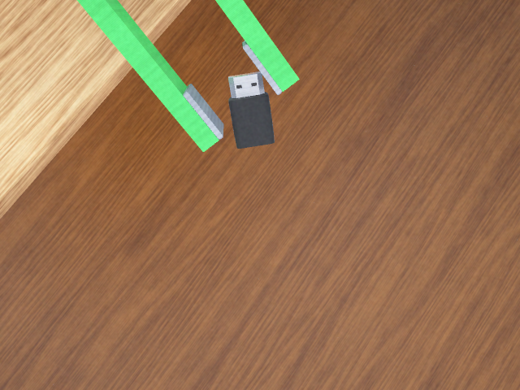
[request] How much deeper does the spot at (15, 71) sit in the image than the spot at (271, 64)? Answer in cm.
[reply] 32.9
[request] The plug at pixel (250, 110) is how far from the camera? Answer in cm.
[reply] 21.5
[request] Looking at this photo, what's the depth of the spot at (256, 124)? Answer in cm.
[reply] 21.7
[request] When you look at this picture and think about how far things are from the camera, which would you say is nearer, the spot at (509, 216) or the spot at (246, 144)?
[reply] spot at (246, 144)
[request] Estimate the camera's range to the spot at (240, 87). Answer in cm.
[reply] 21.4
